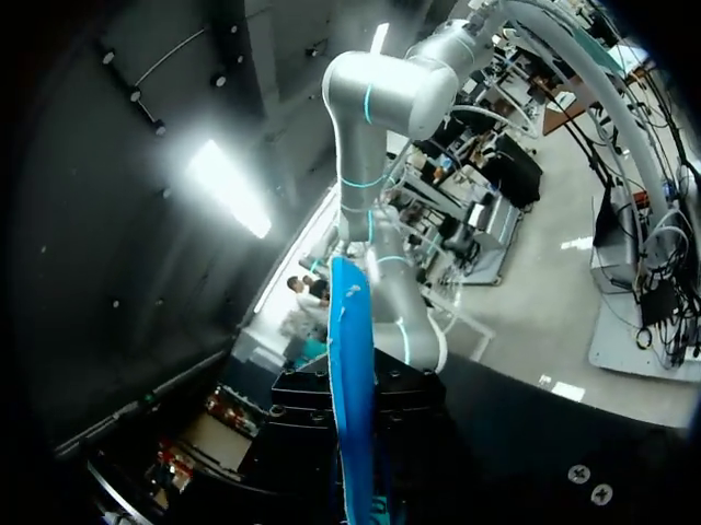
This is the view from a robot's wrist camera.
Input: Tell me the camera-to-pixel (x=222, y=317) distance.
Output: 3.90 meters
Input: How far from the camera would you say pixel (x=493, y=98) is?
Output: 2.69 meters
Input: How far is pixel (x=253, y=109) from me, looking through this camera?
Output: 1.80 meters
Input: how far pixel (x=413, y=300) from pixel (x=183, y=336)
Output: 3.97 meters
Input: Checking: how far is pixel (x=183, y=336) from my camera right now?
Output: 2.86 meters
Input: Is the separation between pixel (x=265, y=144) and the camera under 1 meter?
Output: no
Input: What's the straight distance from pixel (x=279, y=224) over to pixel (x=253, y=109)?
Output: 2.50 meters
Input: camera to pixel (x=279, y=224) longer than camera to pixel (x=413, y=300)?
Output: yes
